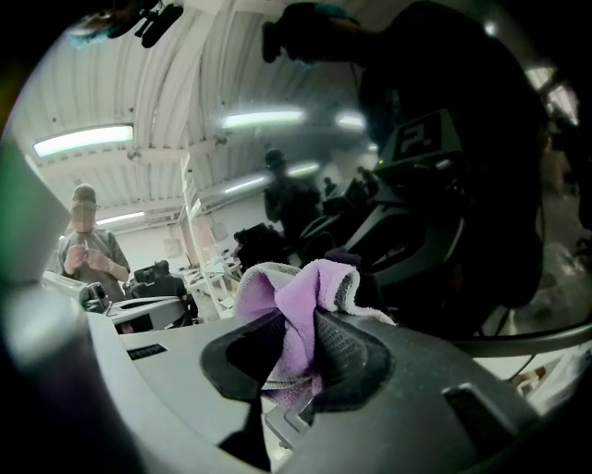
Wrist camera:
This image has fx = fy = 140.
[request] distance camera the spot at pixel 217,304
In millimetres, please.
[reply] 1100mm
